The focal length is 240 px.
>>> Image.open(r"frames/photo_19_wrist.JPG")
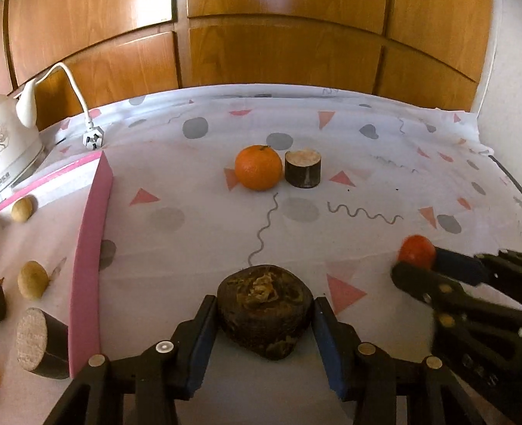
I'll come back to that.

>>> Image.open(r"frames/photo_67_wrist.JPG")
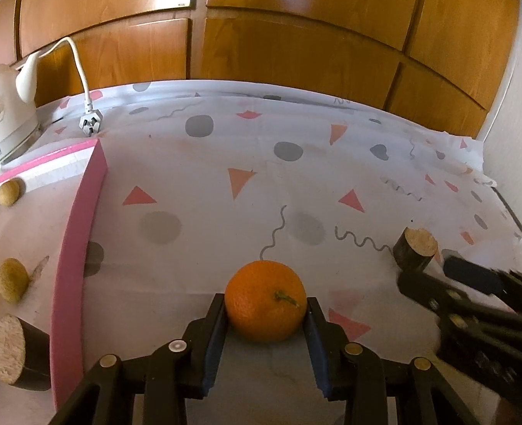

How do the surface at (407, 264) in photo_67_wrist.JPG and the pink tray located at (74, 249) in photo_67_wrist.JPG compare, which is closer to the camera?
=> the pink tray located at (74, 249) in photo_67_wrist.JPG
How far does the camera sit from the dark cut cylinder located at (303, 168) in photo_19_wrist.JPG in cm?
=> approx. 19 cm
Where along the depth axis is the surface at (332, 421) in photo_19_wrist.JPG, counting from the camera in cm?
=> approx. 7 cm
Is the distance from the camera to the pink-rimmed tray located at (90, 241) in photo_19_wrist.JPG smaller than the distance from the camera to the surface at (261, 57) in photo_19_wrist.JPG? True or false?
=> true
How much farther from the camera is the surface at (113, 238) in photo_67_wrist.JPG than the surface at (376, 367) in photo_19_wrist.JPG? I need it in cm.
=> 8 cm
